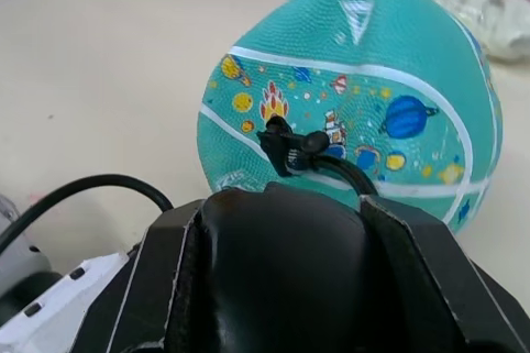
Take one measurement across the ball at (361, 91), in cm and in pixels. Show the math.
True size ~ 16.3 cm
Edges: (217, 67), (500, 115)
Size in pixels = sqrt((500 - 217)**2 + (115 - 67)**2) = 287 px
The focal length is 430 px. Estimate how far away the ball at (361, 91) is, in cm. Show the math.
Distance from the camera = focal length * true size / size in pixels = 430 * 16.3 / 287 = 24.4 cm
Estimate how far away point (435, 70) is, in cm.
19.9
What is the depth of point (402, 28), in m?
0.21
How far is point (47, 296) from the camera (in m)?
0.17
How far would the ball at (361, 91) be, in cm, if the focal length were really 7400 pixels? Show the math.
Distance from the camera = focal length * true size / size in pixels = 7400 * 16.3 / 287 = 420.3 cm
